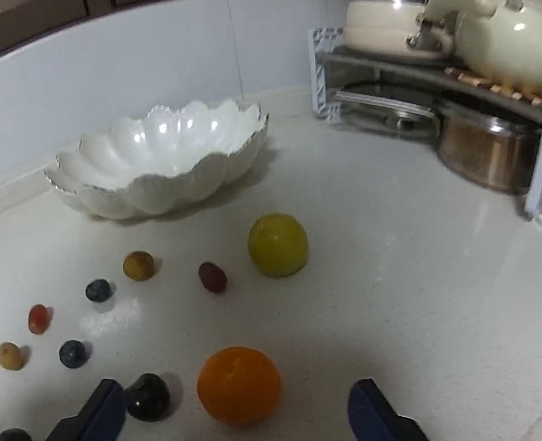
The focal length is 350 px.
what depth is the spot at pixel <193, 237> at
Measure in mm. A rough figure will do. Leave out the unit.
331
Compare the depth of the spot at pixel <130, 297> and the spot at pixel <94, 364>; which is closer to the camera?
spot at pixel <94, 364>
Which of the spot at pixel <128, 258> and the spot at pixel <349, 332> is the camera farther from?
spot at pixel <128, 258>
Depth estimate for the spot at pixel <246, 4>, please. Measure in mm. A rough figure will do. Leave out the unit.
508
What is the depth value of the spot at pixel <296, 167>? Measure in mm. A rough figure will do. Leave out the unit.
445
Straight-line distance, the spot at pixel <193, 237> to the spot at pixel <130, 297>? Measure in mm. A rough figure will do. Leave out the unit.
89
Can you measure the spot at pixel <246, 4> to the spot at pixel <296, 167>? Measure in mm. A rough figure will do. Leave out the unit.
314
